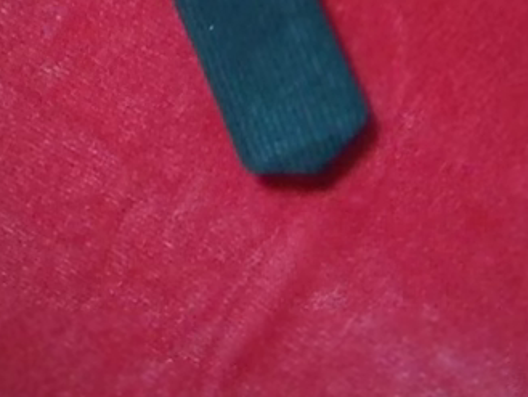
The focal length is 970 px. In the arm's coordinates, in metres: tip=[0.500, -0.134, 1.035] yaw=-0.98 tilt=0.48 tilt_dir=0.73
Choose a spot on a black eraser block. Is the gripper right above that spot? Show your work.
Black eraser block: pixel (280, 79)
Spot straight below the gripper: (337, 208)
Offset right in the image: about -0.023 m
Offset up in the image: about 0.052 m
Image right, in the arm's axes = (cos(yaw), sin(yaw)) = (cos(-0.98), sin(-0.98)) = (0.557, -0.830)
Image up, in the arm's axes = (-sin(yaw), cos(yaw)) = (0.830, 0.557)
Move = offset right * image right + offset up * image up = -0.023 * (0.557, -0.830) + 0.052 * (0.830, 0.557) = (0.030, 0.048) m
New position = tip + move = (0.500, -0.134) + (0.030, 0.048) = (0.530, -0.086) m
Length of the move = sqrt(0.030^2 + 0.048^2) = 0.057 m
Lined up (within 0.02 m)? 0.057 >= 0.02, so no
